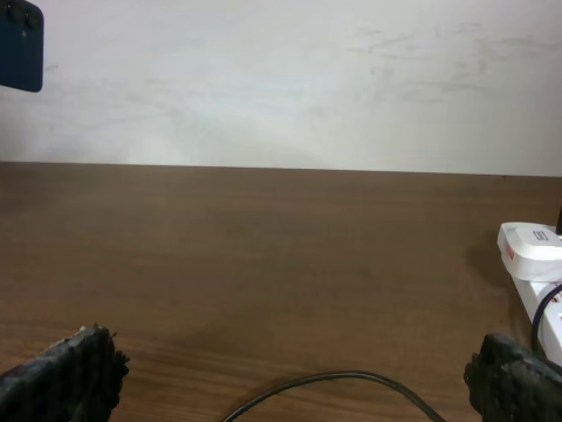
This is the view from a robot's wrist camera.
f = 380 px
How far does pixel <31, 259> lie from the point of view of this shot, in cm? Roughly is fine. Close to 46 centimeters.
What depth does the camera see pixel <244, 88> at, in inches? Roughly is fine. Looks like 24 inches.
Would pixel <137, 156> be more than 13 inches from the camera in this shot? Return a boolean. true
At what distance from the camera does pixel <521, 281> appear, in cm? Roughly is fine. Around 33 centimeters.
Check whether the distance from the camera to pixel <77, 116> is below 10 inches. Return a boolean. false
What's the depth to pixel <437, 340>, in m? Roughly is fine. I'd say 0.31 meters.
